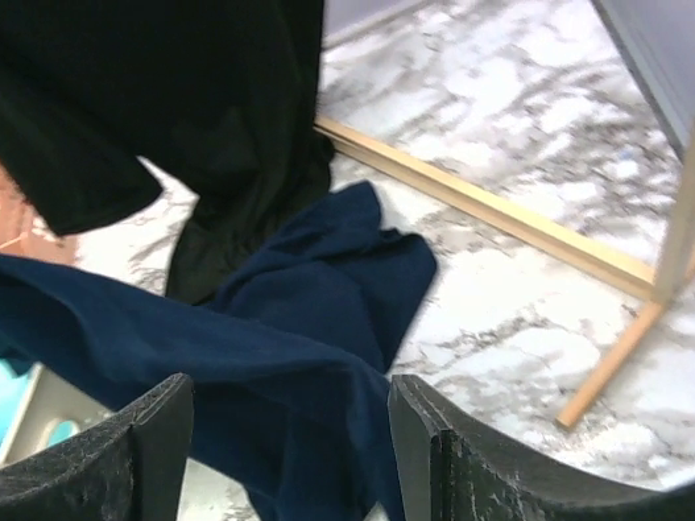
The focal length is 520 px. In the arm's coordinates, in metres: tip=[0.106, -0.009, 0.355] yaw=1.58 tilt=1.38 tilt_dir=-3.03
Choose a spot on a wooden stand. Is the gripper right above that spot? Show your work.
Wooden stand: at (686, 249)
Where the gripper would land: (482, 511)
Error right in the picture: about 0.175 m
Error up in the picture: about 0.147 m
Picture right, in the arm's axes = (cos(yaw), sin(yaw)) = (cos(1.58), sin(1.58)) = (-0.009, 1.000)
Picture up, in the arm's axes = (-sin(yaw), cos(yaw)) = (-1.000, -0.009)
Move = error right * picture right + error up * picture up = 0.175 * (-0.009, 1.000) + 0.147 * (-1.000, -0.009) = (-0.149, 0.174) m
New position = tip + move = (0.106, -0.009) + (-0.149, 0.174) = (-0.043, 0.165) m
Length of the move = sqrt((-0.149)^2 + 0.174^2) = 0.229 m
Lined up (within 0.02 m)? 0.229 >= 0.02, so no
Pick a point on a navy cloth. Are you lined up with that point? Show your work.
Navy cloth: at (317, 293)
Where the gripper would land: (482, 511)
Error right in the picture: about -0.126 m
Error up in the picture: about 0.215 m
Picture right, in the arm's axes = (cos(yaw), sin(yaw)) = (cos(1.58), sin(1.58)) = (-0.009, 1.000)
Picture up, in the arm's axes = (-sin(yaw), cos(yaw)) = (-1.000, -0.009)
Move = error right * picture right + error up * picture up = -0.126 * (-0.009, 1.000) + 0.215 * (-1.000, -0.009) = (-0.214, -0.128) m
New position = tip + move = (0.106, -0.009) + (-0.214, -0.128) = (-0.108, -0.137) m
Length of the move = sqrt((-0.214)^2 + (-0.128)^2) = 0.249 m
Lined up (within 0.02 m)? 0.249 >= 0.02, so no
